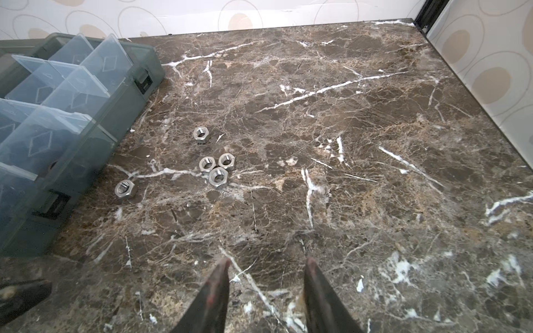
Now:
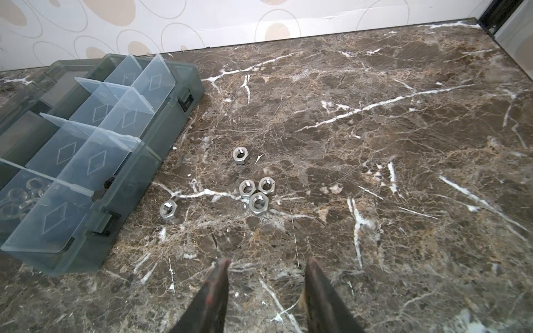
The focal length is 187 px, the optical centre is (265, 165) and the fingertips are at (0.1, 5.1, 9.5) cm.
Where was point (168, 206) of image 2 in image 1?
[124, 186]
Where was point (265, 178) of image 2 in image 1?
[224, 154]
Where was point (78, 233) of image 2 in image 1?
[16, 212]
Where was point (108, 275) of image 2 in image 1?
[56, 259]
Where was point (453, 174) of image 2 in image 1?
[390, 145]
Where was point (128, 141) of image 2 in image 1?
[77, 120]
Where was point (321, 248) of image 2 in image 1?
[277, 214]
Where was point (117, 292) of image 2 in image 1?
[67, 275]
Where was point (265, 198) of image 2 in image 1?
[224, 172]
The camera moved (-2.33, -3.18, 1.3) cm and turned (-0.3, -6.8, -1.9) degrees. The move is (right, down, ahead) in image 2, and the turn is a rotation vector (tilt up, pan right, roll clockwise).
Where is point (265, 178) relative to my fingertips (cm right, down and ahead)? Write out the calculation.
In image 1: (224, 154)
Lens distortion: small, but non-square pixels can throw off triangulation
Depth: about 24.1 cm
Right of the camera = (x - centre x) * depth / focal length = (265 - 265) * 24.1 / 187 = 0.0 cm
Down from the camera = (y - centre y) * depth / focal length = (178 - 165) * 24.1 / 187 = 1.7 cm
From the fingertips = (right, down, depth) - fingertips = (0.0, 1.7, 24.1) - (0.1, 5.1, 9.5) = (-0.1, -3.4, 14.6) cm
Is that point where the fingertips would close? no
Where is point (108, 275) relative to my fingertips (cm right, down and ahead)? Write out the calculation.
In image 1: (56, 259)
Lens distortion: small
Corrected for the turn = (56, 259) rotated by (0.3, 6.8, 1.9) degrees = (98, 242)
Parallax in y = 242 - 275 = -33 px
Pixels from centre = 242 - 165 = 77 px
Depth = (focal length * move down - pixels from centre * move ahead) / parallax = (187 * (-3.18) - 77 * 1.3) / (-33) = (-594.66 - 100.1) / (-33) = -694.76 / (-33) = 21.1 cm
Right of the camera: about -17.8 cm
Down from the camera: about 11.6 cm
From the fingertips = (right, down, depth) - fingertips = (-17.8, 11.6, 21.1) - (0.1, 5.1, 9.5) = (-17.9, 6.5, 11.6) cm
Is that point where the fingertips would close? no
